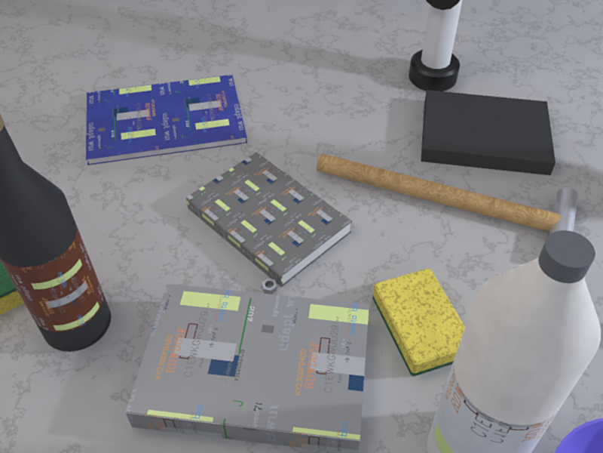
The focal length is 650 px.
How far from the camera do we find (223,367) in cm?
66.3

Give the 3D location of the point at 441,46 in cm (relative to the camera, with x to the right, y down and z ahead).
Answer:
(20.7, -26.6, 96.5)

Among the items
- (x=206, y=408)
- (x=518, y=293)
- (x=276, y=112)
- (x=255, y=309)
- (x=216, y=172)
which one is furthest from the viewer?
(x=276, y=112)

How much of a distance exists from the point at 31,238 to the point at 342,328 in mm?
320

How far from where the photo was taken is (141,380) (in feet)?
2.142

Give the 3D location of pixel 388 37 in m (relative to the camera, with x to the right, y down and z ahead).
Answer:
(0.148, -0.322, 1.113)

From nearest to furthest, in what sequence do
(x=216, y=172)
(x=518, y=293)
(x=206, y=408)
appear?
(x=518, y=293)
(x=206, y=408)
(x=216, y=172)

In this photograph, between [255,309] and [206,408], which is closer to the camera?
[206,408]

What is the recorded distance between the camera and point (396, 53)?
1.081m

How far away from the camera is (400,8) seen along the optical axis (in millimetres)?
1174

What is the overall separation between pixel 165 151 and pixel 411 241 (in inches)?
14.43

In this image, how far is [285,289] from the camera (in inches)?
30.17

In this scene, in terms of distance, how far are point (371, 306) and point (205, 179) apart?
296mm

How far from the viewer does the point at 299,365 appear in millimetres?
664

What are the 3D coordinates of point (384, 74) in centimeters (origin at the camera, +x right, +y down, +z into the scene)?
(13.3, -24.3, 104.4)

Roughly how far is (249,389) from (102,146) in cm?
44.6

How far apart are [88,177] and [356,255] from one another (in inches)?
15.08

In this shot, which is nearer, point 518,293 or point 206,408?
point 518,293

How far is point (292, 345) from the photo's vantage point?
67.9 centimetres

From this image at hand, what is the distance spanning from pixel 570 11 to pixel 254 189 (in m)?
0.713

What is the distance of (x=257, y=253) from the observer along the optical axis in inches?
30.51

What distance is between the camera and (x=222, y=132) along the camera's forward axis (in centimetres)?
93.4

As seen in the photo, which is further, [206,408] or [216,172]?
[216,172]
